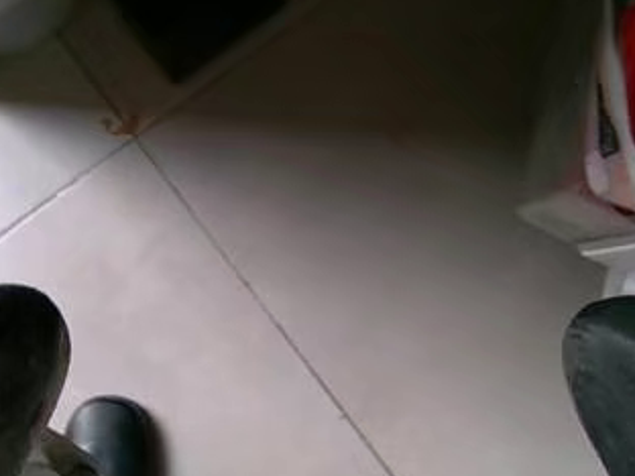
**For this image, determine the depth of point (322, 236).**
Point (322, 236) is at a depth of 66.3 cm.

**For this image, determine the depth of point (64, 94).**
Point (64, 94) is at a depth of 64.8 cm.

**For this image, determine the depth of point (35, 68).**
Point (35, 68) is at a depth of 64.6 cm.

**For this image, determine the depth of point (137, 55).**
Point (137, 55) is at a depth of 65.4 cm.

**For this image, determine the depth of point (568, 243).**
Point (568, 243) is at a depth of 66.4 cm.

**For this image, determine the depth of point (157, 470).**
Point (157, 470) is at a depth of 63.0 cm.

